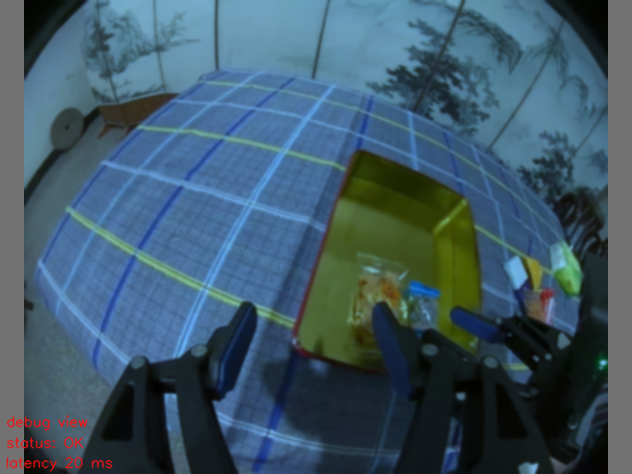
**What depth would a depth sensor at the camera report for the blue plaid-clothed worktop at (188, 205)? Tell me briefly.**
The camera is 23.8cm from the blue plaid-clothed worktop at (188, 205).

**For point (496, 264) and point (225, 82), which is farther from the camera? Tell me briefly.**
point (225, 82)

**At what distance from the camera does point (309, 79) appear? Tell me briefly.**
I'd say 47.0cm.

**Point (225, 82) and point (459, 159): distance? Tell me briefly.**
Straight line: 58.9cm.

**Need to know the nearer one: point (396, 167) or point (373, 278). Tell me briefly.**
The closer one is point (373, 278).

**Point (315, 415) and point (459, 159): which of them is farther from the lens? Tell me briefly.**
I think point (459, 159).

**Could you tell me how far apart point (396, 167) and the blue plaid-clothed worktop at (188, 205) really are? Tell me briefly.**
Around 26.2cm, point to point.

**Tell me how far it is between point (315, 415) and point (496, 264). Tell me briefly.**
Somewhere around 33.9cm.

